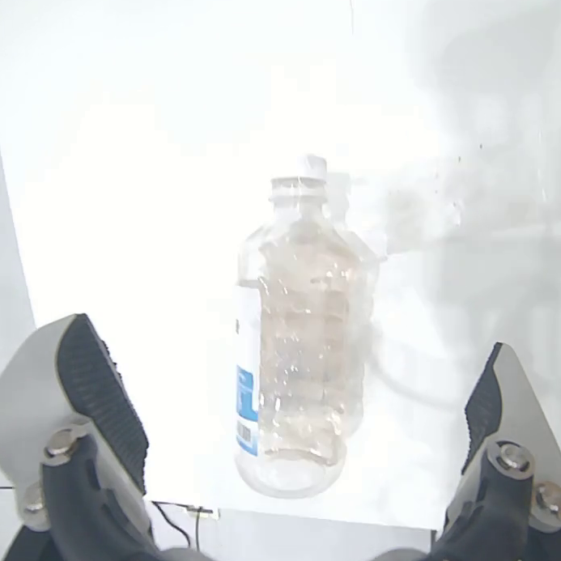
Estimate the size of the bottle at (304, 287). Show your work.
Actual size ~ 19.5 cm
Endpoints: (295, 496), (310, 156)
Size in the image = sqrt((310 - 295)**2 + (496 - 156)**2) = 340 px
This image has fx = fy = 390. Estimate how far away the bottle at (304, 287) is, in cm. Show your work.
Depth = focal length * actual size / size in the image = 390 * 19.5 / 340 = 22.4 cm
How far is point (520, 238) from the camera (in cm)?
20.7
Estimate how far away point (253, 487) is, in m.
0.22
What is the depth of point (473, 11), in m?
0.19
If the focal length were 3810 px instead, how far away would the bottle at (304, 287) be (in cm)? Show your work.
Depth = focal length * actual size / size in the image = 3810 * 19.5 / 340 = 218.5 cm
